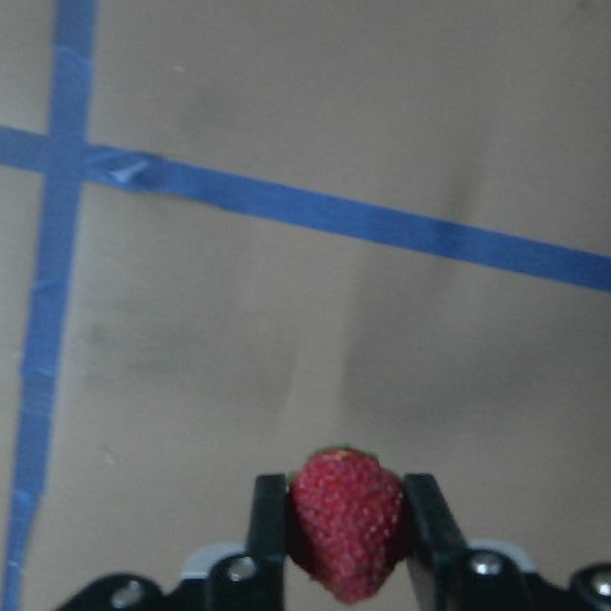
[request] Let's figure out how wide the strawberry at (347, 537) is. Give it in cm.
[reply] That'd be about 2.9 cm.
